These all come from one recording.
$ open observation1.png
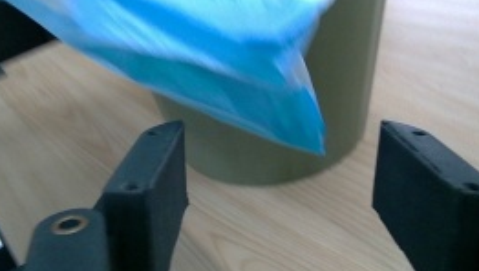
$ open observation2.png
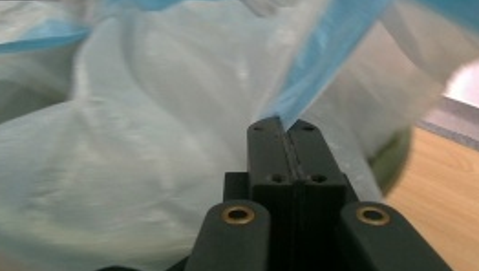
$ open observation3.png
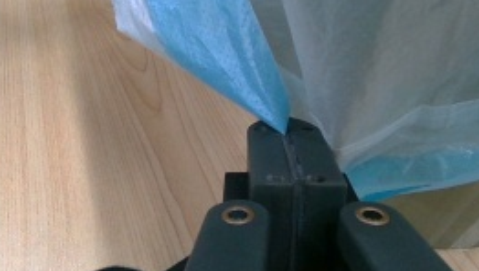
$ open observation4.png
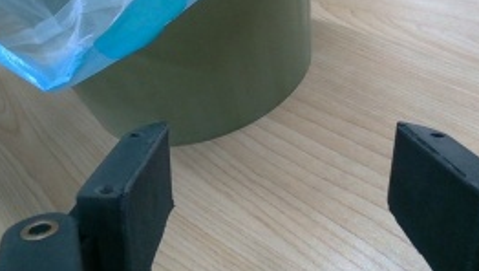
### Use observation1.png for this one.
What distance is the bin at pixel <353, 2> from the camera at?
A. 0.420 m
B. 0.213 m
B.

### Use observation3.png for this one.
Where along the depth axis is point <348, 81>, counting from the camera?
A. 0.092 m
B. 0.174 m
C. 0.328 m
A.

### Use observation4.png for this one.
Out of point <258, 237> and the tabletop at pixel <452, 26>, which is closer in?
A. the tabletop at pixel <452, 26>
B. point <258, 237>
B.

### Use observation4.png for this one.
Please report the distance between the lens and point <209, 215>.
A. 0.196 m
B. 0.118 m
A.

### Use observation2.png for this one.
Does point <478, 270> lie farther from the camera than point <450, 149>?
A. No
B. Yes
A.

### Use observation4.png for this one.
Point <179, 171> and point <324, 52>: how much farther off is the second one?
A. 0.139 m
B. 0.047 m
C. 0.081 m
B.

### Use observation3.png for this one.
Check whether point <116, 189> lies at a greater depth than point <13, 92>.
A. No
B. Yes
A.

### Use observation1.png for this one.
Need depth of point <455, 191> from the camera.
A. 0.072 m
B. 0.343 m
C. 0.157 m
A.

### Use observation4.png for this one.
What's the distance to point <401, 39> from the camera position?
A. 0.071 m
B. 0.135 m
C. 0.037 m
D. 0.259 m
D.

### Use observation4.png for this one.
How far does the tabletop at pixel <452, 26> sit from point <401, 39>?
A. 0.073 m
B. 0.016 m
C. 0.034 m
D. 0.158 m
C.

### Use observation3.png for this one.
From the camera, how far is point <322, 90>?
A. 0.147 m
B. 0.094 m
B.

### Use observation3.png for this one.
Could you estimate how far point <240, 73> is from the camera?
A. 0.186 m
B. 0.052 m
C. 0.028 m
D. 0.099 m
D.

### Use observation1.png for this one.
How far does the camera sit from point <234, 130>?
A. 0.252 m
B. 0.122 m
A.

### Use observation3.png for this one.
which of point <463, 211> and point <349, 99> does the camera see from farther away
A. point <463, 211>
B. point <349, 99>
A.

